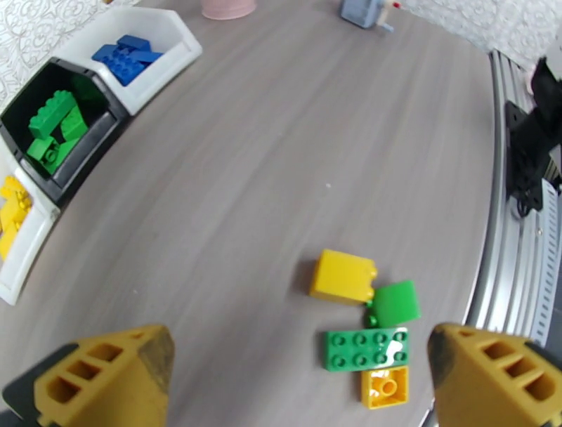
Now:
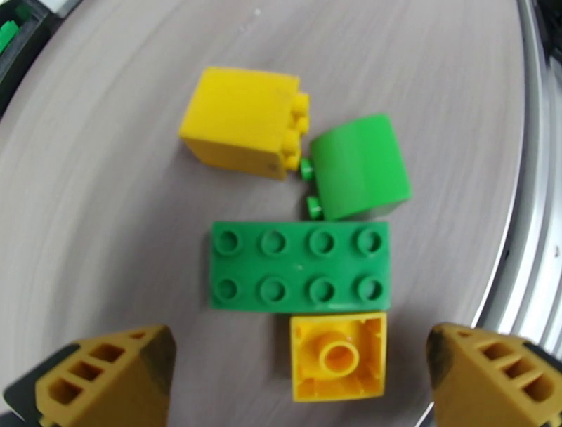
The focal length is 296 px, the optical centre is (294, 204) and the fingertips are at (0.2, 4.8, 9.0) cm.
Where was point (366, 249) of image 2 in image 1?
[400, 339]
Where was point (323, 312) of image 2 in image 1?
[381, 367]
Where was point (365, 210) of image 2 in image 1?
[399, 323]
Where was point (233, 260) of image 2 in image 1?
[342, 348]
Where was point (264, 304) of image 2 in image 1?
[357, 366]
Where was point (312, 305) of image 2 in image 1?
[377, 365]
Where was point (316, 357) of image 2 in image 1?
[378, 387]
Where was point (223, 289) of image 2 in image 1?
[338, 361]
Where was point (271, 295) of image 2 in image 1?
[360, 362]
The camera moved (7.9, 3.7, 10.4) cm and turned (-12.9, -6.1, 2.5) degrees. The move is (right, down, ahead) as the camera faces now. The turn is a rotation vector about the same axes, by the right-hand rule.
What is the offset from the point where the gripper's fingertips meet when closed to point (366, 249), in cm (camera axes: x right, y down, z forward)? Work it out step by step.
In image 1: (400, 339)
Lens distortion: too large to triangulate
Depth by eye ≈ 9.3 cm
Right of the camera = (x − centre x) × depth ÷ focal length = (366 − 294) × 9.3 ÷ 296 = 2.3 cm
Down from the camera = (y − centre y) × depth ÷ focal length = (249 − 204) × 9.3 ÷ 296 = 1.4 cm
Offset = (right, down, depth) − fingertips = (2.3, 1.4, 9.3) − (0.2, 4.8, 9.0) = (2.1, -3.4, 0.3) cm
Between the fingers? no
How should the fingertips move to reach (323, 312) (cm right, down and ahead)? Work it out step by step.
In image 1: (381, 367)
Lens distortion: too large to triangulate
Depth by eye ≈ 9.3 cm
Right of the camera ≈ 1.0 cm
Down from the camera ≈ 3.6 cm
Offset = (right, down, depth) − fingertips = (1.0, 3.6, 9.3) − (0.2, 4.8, 9.0) = (0.8, -1.2, 0.3) cm
Between the fingers? maybe
